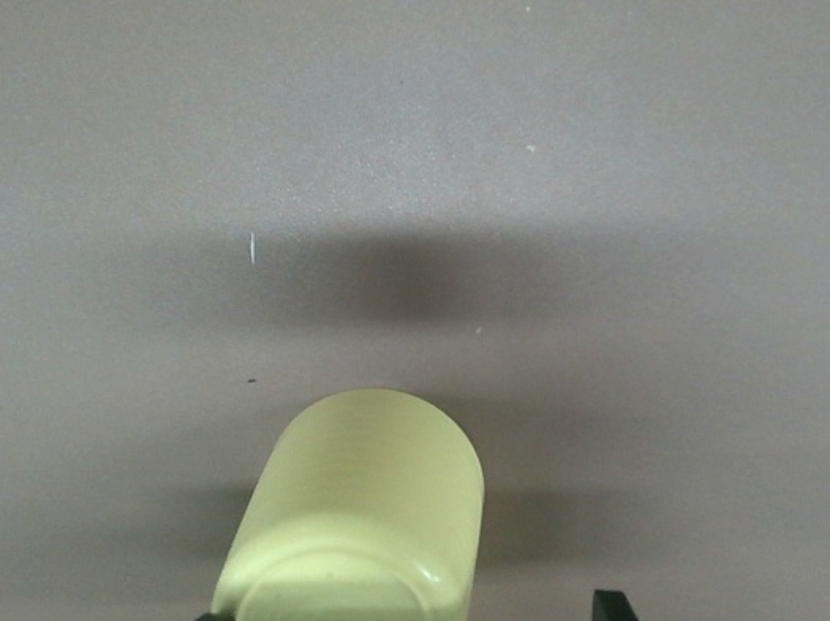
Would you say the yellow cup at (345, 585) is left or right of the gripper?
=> left
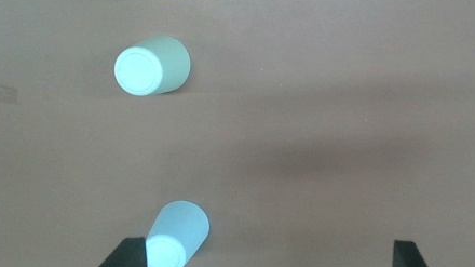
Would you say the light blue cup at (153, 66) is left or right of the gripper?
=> left
